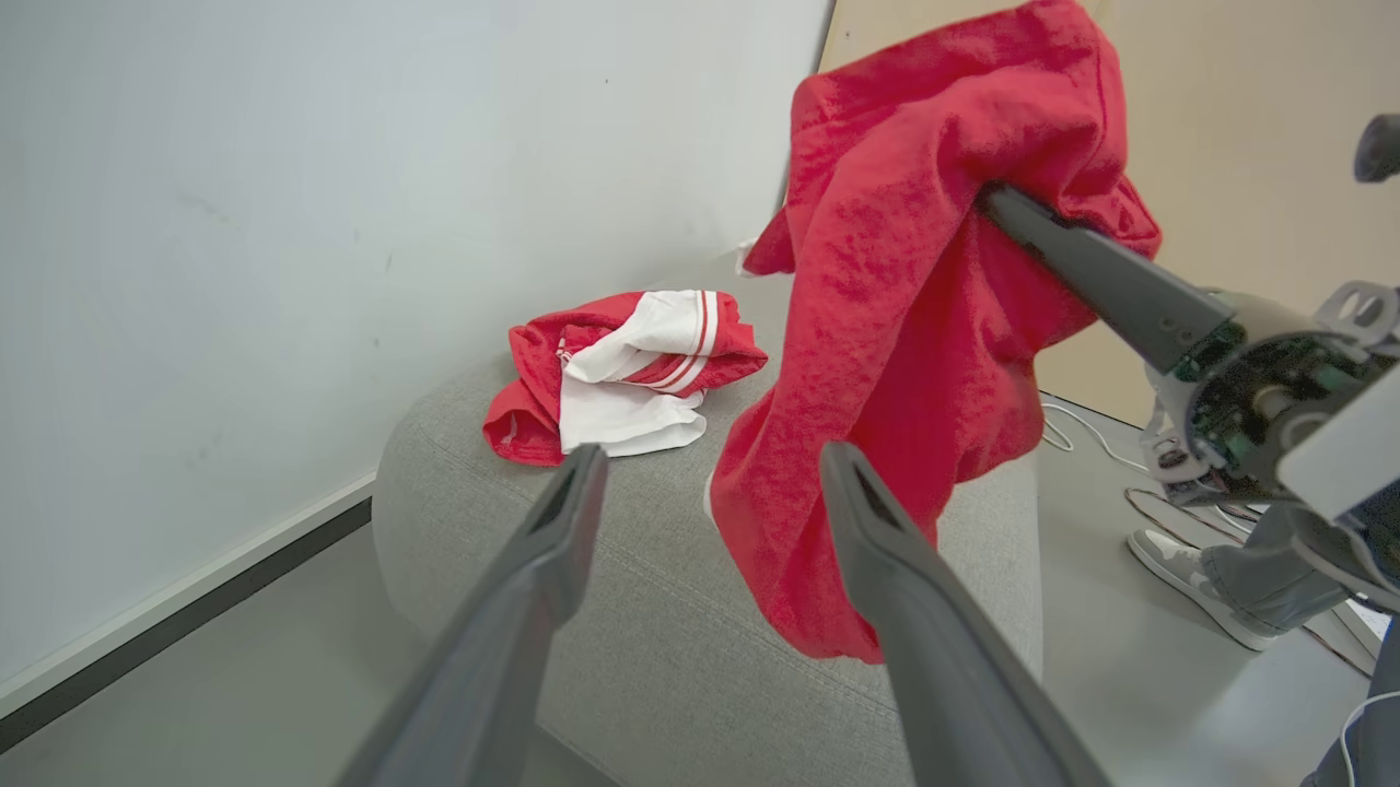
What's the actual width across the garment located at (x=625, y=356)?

21.3 centimetres

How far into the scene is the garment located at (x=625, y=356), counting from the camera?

43.2 centimetres

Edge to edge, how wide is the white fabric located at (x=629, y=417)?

10.8 centimetres

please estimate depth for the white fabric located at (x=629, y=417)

43.5 centimetres

